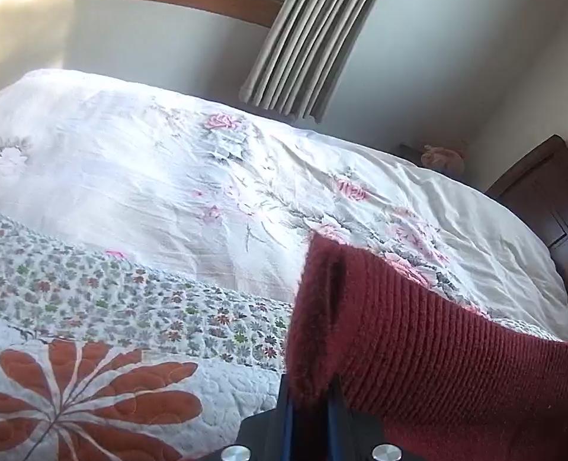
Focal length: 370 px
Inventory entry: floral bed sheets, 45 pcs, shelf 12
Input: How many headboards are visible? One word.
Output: One
Input: Could you tell me how far apart the bed near (x=119, y=196) and the dark red knitted garment near (x=457, y=367) really are (meters)?
Output: 0.71 meters
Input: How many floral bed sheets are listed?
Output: The entry lists 45 pcs of floral bed sheets.
Input: Distance of the dark red knitted garment near (x=457, y=367) from the lens (meters)?
Output: 0.13 meters
Input: Could you estimate how far the spot at pixel (x=489, y=415) is from the camera (meters)?
Output: 0.13 meters
Input: Camera-to-bed near (x=119, y=196) range (meters)?
Output: 0.70 meters
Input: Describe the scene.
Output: A bed is covered with a white floral sheet and a patterned quilt in a room with pale walls. A gripper at the bottom of the view is holding a dark red ribbed knit item above the bed. A pleated grey curtain hangs behind the bed, and a dark wooden headboard is at the right.
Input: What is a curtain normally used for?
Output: A curtain is normally used to cover a window to block light and give privacy.
